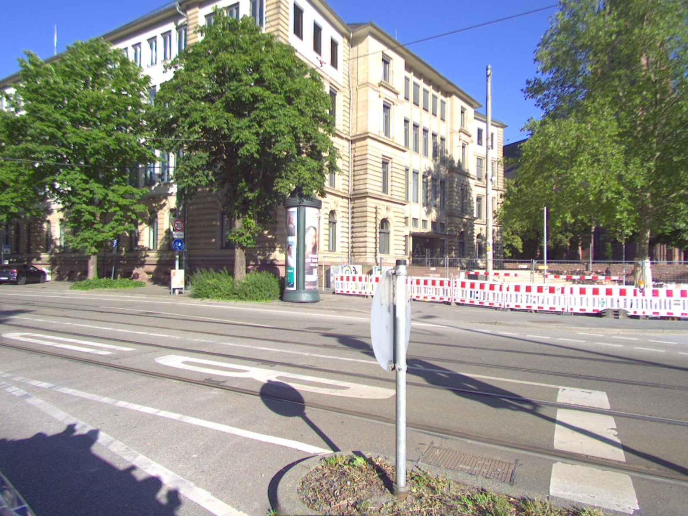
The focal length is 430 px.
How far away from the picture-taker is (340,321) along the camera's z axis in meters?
12.3

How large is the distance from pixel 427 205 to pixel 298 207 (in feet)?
84.1

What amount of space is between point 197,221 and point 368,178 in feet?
42.5

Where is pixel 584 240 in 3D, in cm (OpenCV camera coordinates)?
(3678, -259, 6754)

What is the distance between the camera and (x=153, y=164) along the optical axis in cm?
2796

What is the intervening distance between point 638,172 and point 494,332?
65.5 ft

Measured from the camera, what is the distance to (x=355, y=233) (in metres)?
33.2

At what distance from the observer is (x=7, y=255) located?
120ft

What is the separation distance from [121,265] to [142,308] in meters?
19.4

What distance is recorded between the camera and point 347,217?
33515 millimetres

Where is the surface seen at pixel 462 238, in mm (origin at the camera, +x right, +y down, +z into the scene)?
(12827, -2022, 47227)

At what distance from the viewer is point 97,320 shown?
1162 centimetres

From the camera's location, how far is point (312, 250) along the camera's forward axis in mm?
18312

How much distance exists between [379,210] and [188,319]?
23554mm

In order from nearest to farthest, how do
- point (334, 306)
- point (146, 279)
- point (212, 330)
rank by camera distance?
point (212, 330), point (334, 306), point (146, 279)

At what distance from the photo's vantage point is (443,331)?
10.5 metres

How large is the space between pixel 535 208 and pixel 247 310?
2201 cm

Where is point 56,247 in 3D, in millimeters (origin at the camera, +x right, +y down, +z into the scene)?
(-25828, -890, 37408)

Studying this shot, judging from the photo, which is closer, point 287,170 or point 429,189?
point 287,170

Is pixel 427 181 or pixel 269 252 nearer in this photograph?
pixel 269 252

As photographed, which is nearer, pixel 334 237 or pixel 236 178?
pixel 236 178

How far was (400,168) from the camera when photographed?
1434 inches

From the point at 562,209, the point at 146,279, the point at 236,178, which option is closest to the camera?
the point at 236,178
